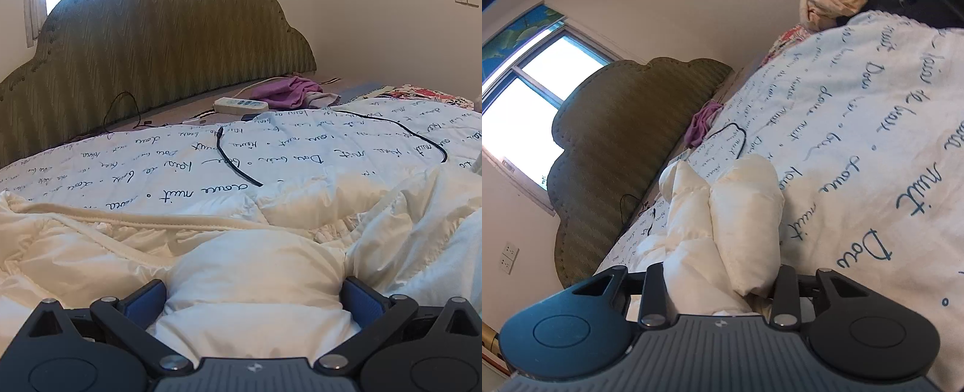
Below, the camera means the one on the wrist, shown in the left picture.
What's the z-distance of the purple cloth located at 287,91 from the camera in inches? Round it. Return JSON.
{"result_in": 32}
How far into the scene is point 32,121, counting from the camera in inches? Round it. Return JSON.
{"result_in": 26}
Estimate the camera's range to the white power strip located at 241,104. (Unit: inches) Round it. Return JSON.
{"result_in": 30}
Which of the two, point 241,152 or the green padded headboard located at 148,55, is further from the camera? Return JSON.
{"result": "green padded headboard located at 148,55"}
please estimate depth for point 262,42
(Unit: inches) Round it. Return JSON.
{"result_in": 54}
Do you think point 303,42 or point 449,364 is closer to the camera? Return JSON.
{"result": "point 449,364"}
